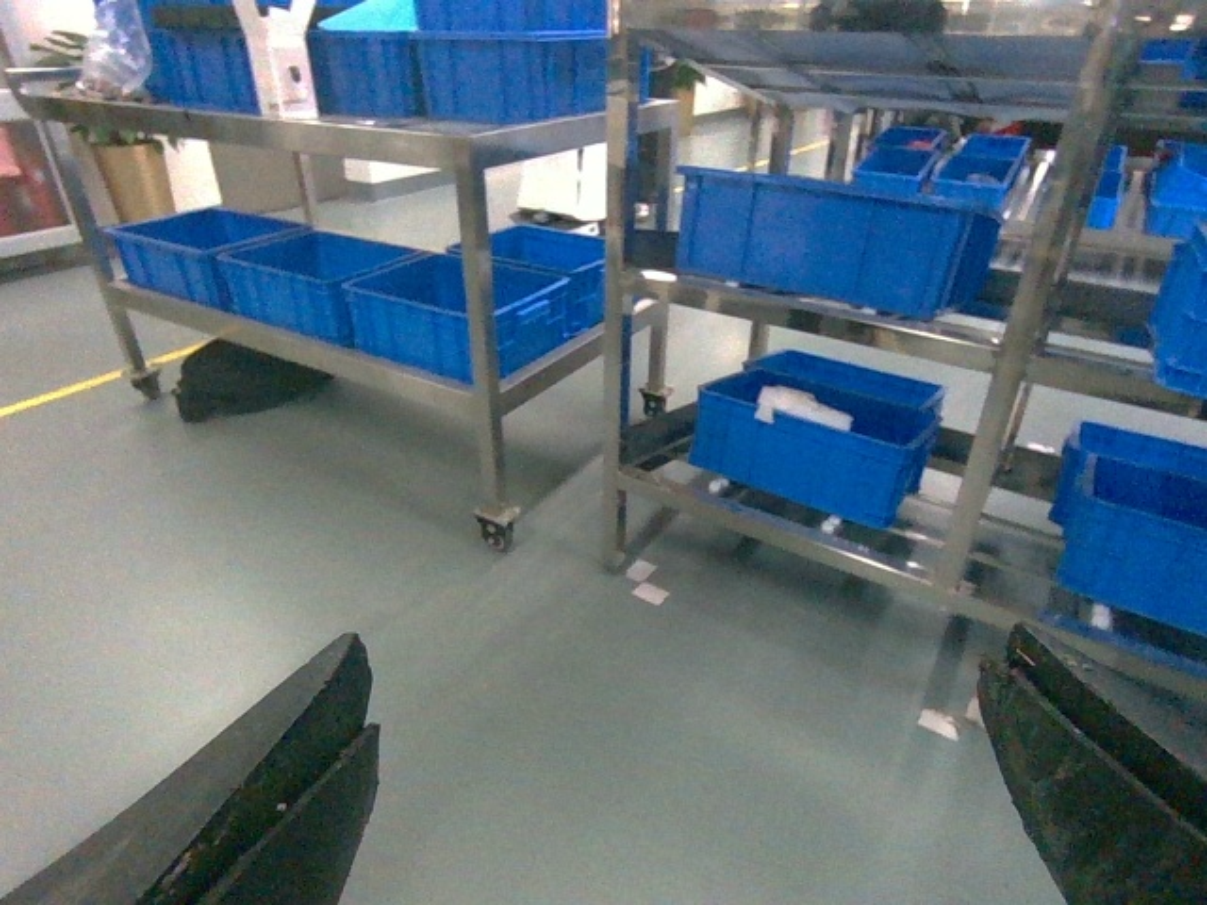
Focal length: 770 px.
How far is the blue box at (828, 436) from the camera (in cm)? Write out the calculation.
Real size ~ 43.3 cm
Endpoints: (700, 405), (925, 461)
Size in pixels = sqrt((925 - 700)**2 + (461 - 405)**2) = 232 px
Depth = focal length * real size / size in pixels = 770 * 43.3 / 232 = 143.7 cm
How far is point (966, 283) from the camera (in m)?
1.272
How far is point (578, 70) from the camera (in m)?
1.584
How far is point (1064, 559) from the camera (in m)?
1.268
